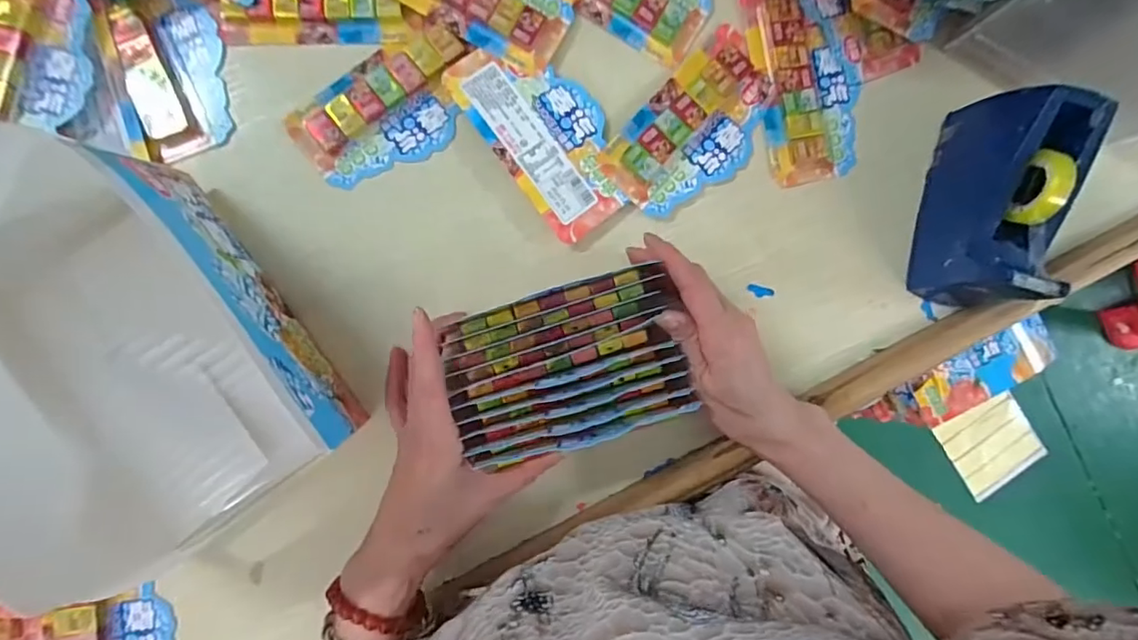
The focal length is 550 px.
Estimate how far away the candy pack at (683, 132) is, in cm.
39.3
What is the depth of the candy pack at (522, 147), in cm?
38.6
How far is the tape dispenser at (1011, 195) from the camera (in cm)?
37.2
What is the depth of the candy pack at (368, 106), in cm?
38.3
